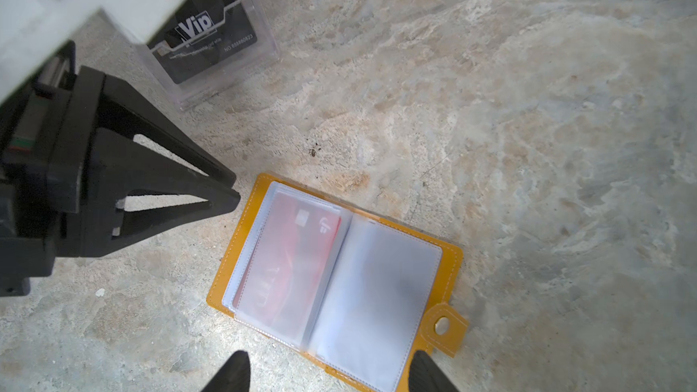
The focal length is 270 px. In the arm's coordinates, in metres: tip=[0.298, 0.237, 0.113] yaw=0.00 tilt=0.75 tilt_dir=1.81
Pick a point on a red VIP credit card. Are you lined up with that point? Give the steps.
Red VIP credit card: at (285, 269)
Going straight down, the gripper lands at: (350, 328)
Gap right in the image ≈ -0.044 m
Gap up in the image ≈ 0.036 m
Image right, in the arm's axes = (cos(yaw), sin(yaw)) = (cos(0.00), sin(0.00)) = (1.000, 0.000)
Image up, in the arm's axes = (-sin(yaw), cos(yaw)) = (0.000, 1.000)
Move = gap right × image right + gap up × image up = -0.044 × (1.000, 0.000) + 0.036 × (0.000, 1.000) = (-0.044, 0.036) m
Target = tip + move = (0.298, 0.237) + (-0.044, 0.036) = (0.254, 0.273) m
Length of the move = √((-0.044)² + 0.036²) = 0.057 m
Lined up (within 0.02 m)? 0.057 ≥ 0.02, so no
